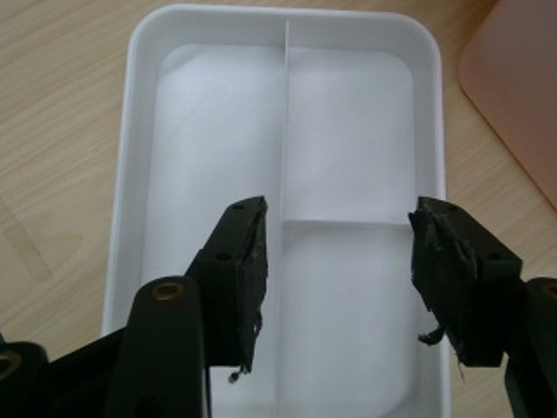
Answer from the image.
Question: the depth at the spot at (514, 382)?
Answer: Its depth is about 66 millimeters.

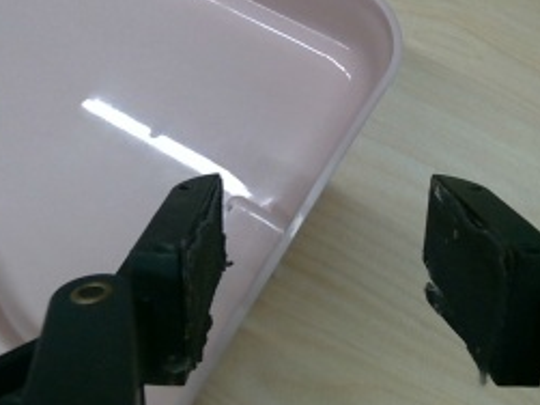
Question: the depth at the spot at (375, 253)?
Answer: Its depth is about 220 millimeters.

